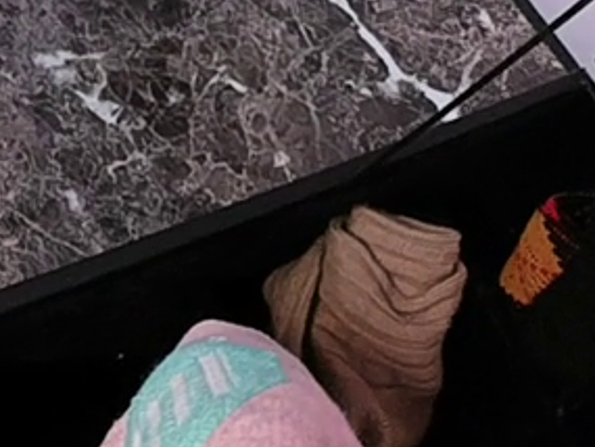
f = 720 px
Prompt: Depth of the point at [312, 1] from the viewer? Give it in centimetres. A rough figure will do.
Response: 32 cm

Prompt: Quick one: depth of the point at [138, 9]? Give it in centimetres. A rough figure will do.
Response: 29 cm

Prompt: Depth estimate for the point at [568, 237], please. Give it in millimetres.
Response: 195 mm

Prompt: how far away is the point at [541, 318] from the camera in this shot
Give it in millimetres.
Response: 204 mm

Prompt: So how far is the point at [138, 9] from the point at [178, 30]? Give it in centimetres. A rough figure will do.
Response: 2 cm

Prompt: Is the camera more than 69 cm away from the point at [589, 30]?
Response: No

